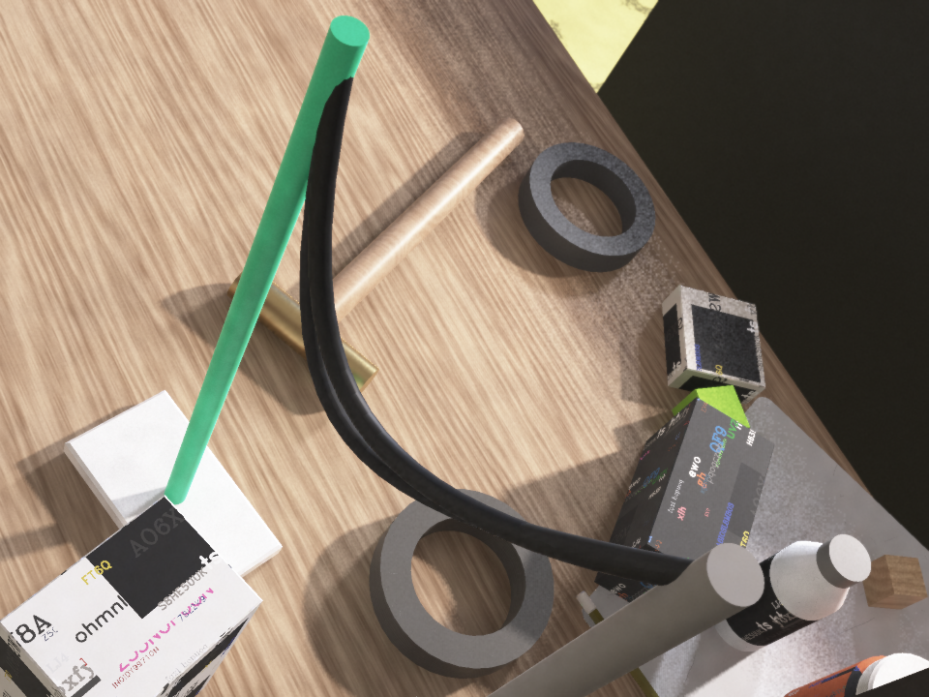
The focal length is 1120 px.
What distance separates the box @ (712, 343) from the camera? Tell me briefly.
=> The box @ (712, 343) sits 85.7 cm from the camera.
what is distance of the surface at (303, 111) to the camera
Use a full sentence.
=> The camera is separated from the surface at (303, 111) by 38.3 cm.
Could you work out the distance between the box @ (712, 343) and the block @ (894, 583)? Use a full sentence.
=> The estimated distance from the block @ (894, 583) to the box @ (712, 343) is 21.6 cm.
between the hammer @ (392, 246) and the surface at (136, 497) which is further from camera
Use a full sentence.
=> Between the hammer @ (392, 246) and the surface at (136, 497), the object deeper in the scene is the hammer @ (392, 246).
